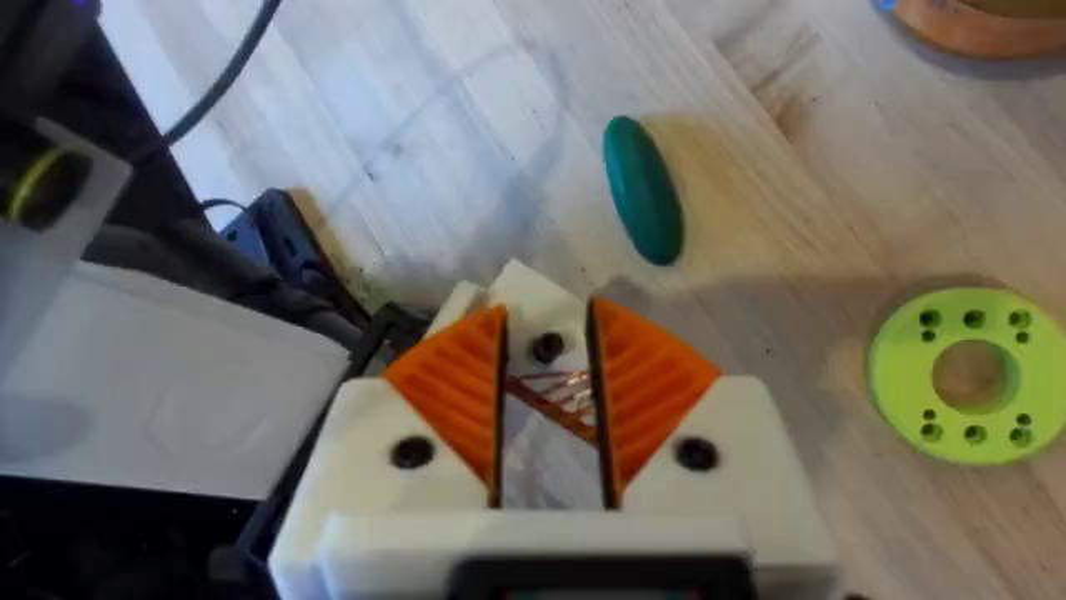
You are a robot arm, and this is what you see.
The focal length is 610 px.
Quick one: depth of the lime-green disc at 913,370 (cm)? About 31 cm.
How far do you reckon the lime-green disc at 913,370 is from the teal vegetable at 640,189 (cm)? About 17 cm.
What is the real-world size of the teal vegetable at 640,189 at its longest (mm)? About 90 mm.
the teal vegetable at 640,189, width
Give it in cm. About 4 cm.
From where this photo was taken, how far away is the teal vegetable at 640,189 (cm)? About 34 cm.
